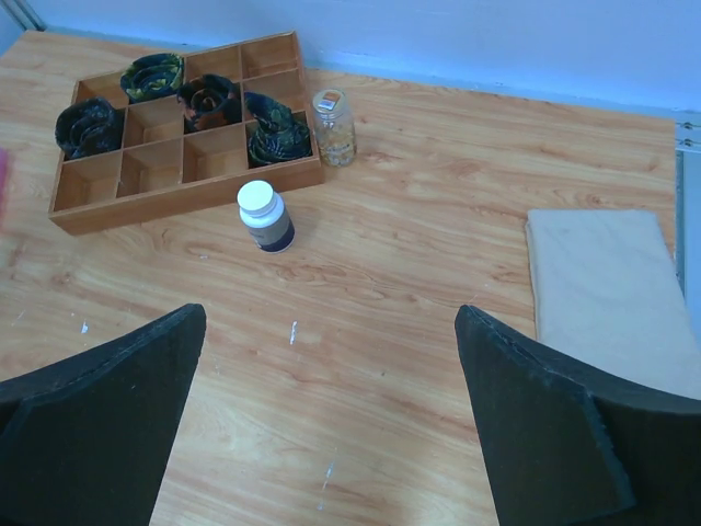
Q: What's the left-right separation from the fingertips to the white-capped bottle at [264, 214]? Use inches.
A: For the white-capped bottle at [264, 214]: 3.2 inches to the left.
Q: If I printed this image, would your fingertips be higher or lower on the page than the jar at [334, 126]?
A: In the image, the fingertips appear lower than the jar at [334, 126].
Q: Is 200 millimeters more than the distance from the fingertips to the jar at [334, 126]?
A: no
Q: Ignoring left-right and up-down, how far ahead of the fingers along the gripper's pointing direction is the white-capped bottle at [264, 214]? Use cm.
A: Approximately 25.0 centimeters.
